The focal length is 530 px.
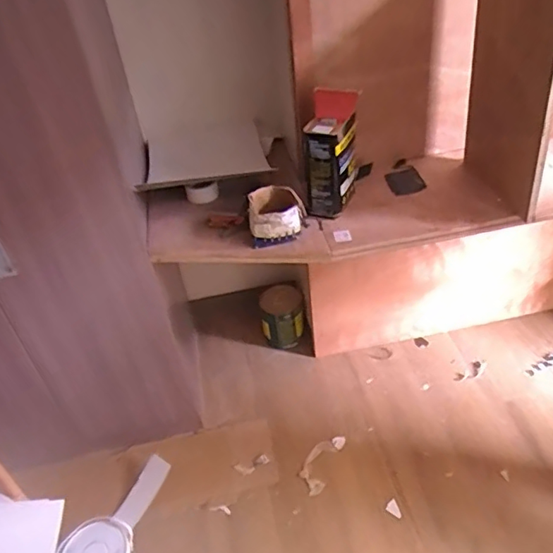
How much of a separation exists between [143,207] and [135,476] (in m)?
0.87

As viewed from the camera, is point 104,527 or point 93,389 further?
point 93,389

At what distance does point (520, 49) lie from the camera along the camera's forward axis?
3.786 ft

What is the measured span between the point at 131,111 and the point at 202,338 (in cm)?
109.5

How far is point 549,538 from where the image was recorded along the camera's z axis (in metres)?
1.45

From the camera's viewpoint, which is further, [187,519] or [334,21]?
[187,519]

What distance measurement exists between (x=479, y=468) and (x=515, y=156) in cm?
95.4

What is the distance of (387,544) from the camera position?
1499 millimetres

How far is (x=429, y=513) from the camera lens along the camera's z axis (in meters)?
1.55

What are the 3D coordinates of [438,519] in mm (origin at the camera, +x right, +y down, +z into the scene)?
(470, 705, 1536)

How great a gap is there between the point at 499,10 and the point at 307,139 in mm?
514

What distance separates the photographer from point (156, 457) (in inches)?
66.32

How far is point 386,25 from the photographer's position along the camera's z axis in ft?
4.48

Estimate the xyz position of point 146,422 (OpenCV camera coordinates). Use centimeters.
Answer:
(-42.6, 47.7, 173.4)

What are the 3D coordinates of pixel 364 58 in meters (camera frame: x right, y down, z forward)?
(0.232, -0.574, 1.397)

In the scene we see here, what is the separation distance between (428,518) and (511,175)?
995mm

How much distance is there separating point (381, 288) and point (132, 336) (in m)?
0.87

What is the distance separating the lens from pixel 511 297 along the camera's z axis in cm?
204.3

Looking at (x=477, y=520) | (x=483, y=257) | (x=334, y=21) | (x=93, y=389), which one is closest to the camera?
(x=334, y=21)

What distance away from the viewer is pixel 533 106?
114.2cm

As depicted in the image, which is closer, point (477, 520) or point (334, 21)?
point (334, 21)

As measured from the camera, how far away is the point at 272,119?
1786mm

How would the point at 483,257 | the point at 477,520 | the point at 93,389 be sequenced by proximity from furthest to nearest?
the point at 483,257, the point at 93,389, the point at 477,520
